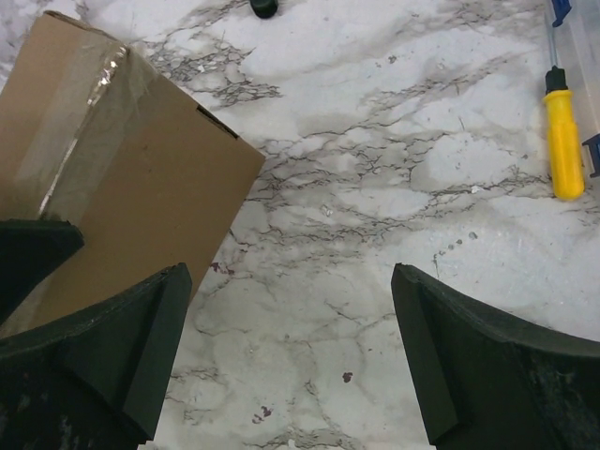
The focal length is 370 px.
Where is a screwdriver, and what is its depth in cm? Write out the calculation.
Location: (563, 140)
Opposite edges: (550, 23), (570, 199)
Apparent size = √((570 - 550)² + (199 - 23)²) = 177 px
True size ≈ 13.8 cm
Depth = focal length × true size / apparent size = 370 × 13.8 / 177 = 28.8 cm
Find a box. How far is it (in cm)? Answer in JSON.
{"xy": [111, 152], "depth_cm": 18.2}
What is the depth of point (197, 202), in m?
0.269
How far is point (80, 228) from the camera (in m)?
0.186
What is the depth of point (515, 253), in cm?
28.5
